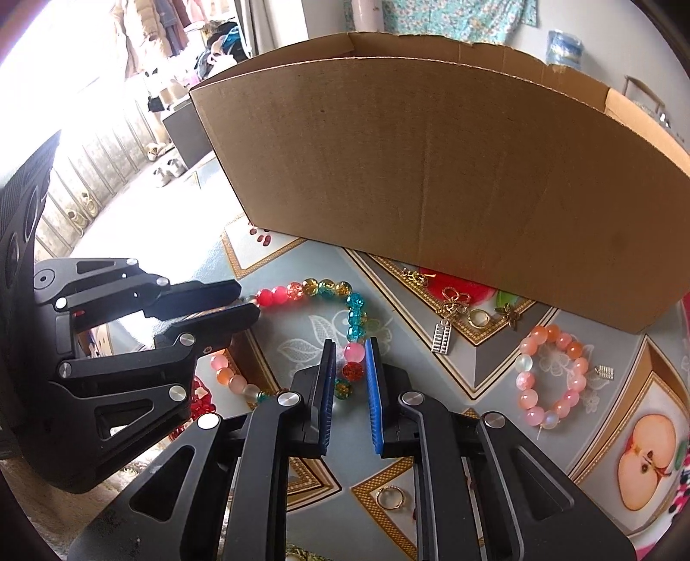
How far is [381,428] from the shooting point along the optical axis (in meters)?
0.072

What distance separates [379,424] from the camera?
0.073 metres

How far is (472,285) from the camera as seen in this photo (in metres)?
0.157

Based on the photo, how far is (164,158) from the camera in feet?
4.876

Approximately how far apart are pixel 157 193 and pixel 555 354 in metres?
1.731

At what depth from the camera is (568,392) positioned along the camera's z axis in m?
0.103

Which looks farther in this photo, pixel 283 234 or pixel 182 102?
pixel 182 102

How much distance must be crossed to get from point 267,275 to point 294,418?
12.5cm

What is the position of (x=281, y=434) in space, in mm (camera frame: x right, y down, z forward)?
(-20, 42, 64)

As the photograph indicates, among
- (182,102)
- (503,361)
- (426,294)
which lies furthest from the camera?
(182,102)

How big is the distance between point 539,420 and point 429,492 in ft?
0.319

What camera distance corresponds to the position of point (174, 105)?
907mm

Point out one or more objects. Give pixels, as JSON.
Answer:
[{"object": "box", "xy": [431, 172]}, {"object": "gold ring", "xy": [390, 498]}, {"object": "pink bead bracelet", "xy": [550, 375]}]

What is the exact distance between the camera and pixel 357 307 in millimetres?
155

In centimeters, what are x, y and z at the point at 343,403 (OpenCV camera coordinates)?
(-0.5, 6.1, 12.5)

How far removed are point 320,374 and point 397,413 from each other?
33 millimetres

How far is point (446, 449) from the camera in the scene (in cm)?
5.8

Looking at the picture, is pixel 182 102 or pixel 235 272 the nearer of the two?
pixel 235 272
